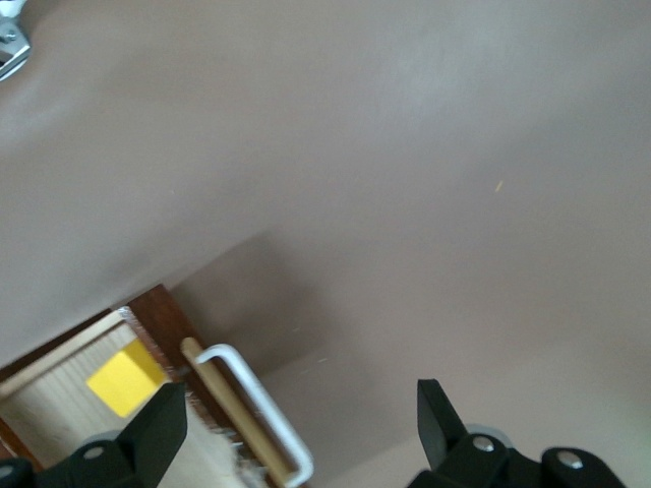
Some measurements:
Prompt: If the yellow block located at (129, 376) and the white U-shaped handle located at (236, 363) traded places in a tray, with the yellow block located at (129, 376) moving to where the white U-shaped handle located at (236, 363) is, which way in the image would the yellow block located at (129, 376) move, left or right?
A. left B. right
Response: B

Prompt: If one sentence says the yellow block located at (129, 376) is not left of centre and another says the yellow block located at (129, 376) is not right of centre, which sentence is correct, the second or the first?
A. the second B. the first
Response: A

